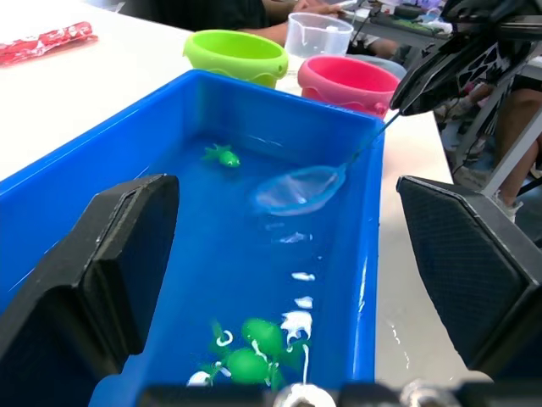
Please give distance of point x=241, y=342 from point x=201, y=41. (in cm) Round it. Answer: 34 cm
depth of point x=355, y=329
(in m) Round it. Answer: 0.12 m
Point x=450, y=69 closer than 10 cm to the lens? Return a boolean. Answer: False
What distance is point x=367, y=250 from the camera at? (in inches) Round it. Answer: 6 in
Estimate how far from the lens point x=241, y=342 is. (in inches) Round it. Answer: 7 in
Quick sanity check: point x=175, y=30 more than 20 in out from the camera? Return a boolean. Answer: True
